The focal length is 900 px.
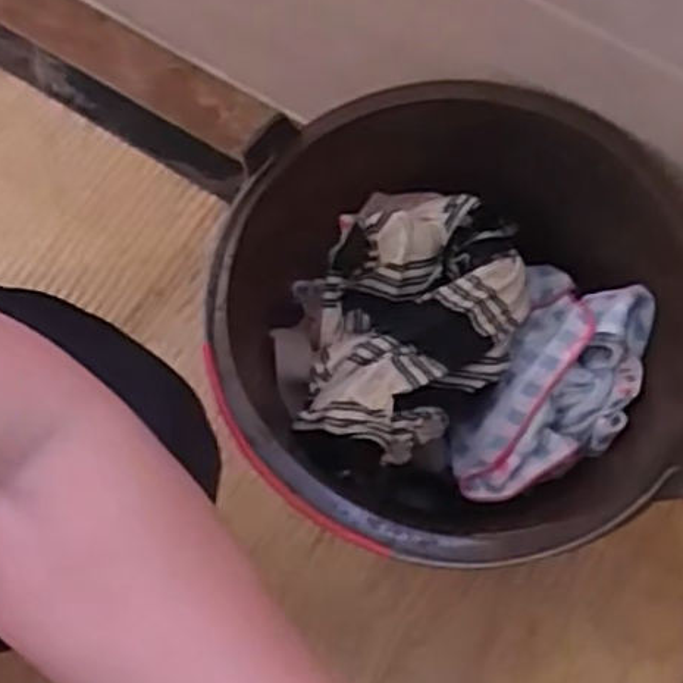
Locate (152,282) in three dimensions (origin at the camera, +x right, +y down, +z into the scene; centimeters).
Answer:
(-13.7, -4.3, 65.8)

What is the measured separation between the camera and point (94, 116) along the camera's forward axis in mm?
706

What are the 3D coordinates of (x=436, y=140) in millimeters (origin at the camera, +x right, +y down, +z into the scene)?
(55, -115, 510)

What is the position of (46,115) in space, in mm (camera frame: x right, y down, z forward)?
(-221, -170, 679)

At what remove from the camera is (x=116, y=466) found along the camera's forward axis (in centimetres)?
29.4

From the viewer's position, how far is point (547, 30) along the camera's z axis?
455 millimetres

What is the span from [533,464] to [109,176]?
0.378 m

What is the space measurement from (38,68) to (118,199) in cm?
13.9

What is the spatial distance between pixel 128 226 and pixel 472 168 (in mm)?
273

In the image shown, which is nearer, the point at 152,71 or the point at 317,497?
the point at 317,497

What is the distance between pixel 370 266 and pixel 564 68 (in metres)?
0.151

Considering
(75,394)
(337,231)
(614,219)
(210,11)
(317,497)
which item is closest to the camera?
(75,394)

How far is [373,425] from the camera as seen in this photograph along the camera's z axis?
1.537 ft

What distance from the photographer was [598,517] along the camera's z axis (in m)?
0.440

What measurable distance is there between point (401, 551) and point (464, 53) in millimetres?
285

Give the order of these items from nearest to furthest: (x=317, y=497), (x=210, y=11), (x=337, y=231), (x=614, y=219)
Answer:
(x=317, y=497)
(x=614, y=219)
(x=337, y=231)
(x=210, y=11)

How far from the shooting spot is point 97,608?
292mm

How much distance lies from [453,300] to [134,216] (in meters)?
0.285

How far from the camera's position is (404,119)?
0.501m

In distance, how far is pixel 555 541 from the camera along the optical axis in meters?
0.435

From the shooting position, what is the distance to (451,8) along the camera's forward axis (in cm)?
48.4

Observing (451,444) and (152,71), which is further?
(152,71)

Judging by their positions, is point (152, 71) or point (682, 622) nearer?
point (682, 622)
